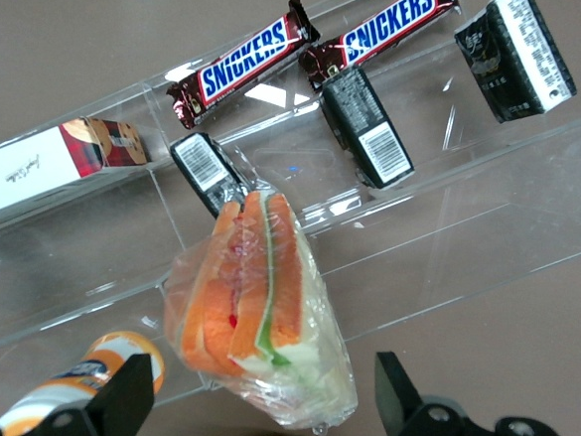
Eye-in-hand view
(1) Report the depth value at the surface at (144,325). Report lengths in inches. Digits only.
Solution: 10.1
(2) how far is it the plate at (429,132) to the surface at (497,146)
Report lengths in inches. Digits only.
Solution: Not in view
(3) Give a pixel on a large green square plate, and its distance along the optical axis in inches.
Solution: Can't see any large green square plate
(4) What's the camera depth reading for the surface at (530,382) in inches? Digits only.
Solution: 15.4
(5) Find the depth of the sandwich at (252,305). Report lengths in inches. Digits only.
Solution: 5.6
